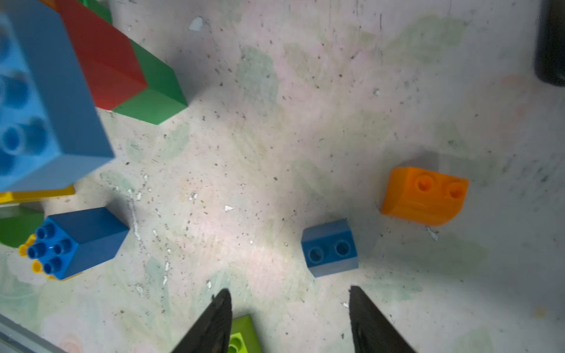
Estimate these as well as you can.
the small dark-blue brick at (x=330, y=248) left or right of hand: right
the small orange brick at (x=424, y=196) height off gripper centerline, wrist view: up: 3.3 cm
the small orange brick at (x=424, y=196) lateral side relative to the gripper: right
the small orange brick at (x=424, y=196) forward distance from tips along the gripper's pointing direction: 3.4 cm
